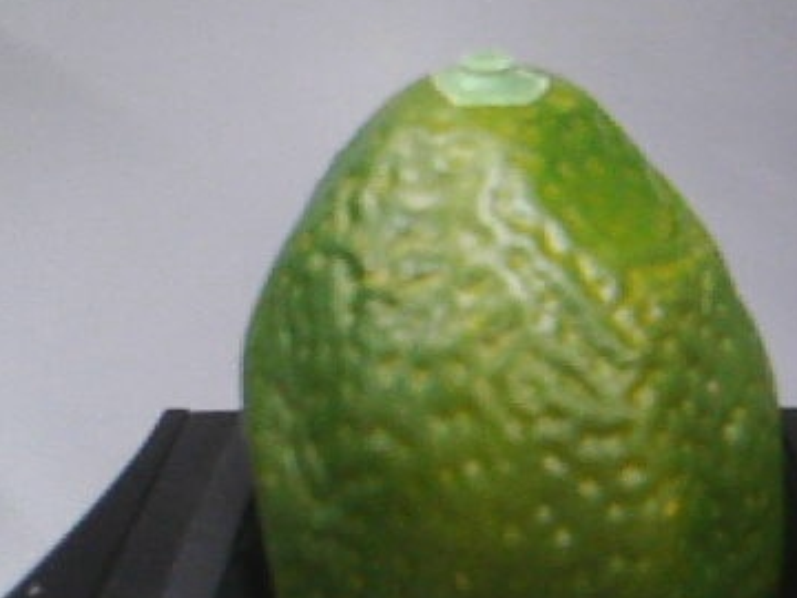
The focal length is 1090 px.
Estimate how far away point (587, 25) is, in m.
1.886
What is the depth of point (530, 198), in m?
0.101
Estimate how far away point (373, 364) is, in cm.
9.5
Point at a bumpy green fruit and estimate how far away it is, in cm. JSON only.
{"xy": [516, 390], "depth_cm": 9.3}
